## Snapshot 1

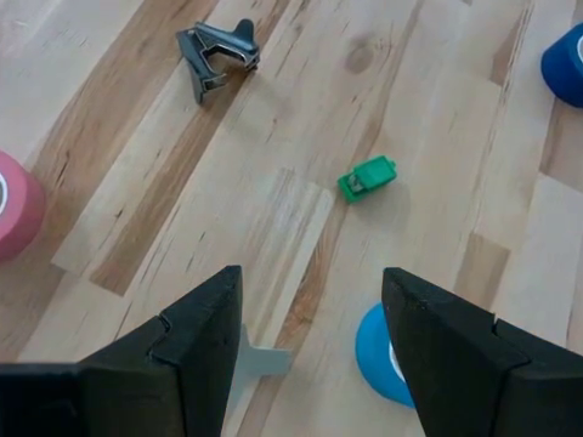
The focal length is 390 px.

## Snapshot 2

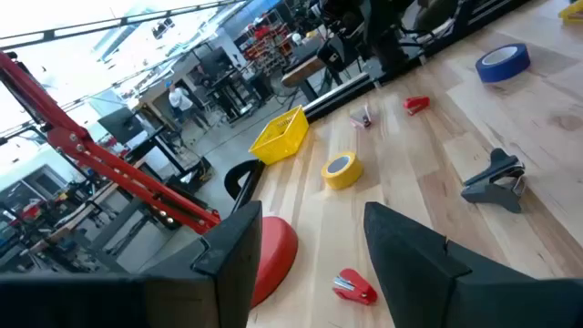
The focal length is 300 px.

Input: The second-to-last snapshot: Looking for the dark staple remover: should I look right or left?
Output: Left.
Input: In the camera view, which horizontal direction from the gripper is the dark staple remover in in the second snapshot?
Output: Right.
